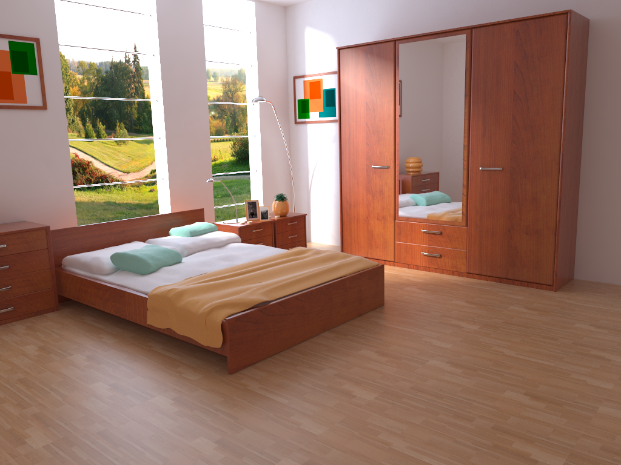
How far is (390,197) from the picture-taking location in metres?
4.82

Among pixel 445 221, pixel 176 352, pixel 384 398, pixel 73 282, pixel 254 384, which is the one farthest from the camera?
pixel 445 221

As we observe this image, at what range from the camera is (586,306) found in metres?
3.65

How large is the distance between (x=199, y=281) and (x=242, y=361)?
2.29 feet

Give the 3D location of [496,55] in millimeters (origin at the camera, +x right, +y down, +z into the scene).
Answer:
(1395, -1327, 4024)

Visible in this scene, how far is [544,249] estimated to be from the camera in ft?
13.2

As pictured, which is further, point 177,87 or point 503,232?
point 177,87

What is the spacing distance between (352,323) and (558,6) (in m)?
2.91

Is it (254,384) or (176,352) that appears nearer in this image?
(254,384)

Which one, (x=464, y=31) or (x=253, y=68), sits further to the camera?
(x=253, y=68)

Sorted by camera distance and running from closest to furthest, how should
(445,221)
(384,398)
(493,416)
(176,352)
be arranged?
(493,416) < (384,398) < (176,352) < (445,221)

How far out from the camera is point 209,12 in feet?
23.5

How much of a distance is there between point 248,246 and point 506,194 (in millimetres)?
2069

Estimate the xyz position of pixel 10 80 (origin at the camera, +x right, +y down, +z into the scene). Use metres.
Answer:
(-2.15, -1.09, 3.86)

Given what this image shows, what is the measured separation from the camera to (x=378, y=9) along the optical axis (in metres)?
5.13

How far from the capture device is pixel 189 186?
16.8 feet

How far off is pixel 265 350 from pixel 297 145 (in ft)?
11.6

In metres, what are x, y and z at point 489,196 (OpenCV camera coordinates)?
(1.41, -0.28, 4.22)

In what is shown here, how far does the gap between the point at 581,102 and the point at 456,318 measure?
196cm

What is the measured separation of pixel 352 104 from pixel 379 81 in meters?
0.35

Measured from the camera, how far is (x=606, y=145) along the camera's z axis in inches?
159

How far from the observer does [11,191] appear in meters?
3.94

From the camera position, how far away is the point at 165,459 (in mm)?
2025
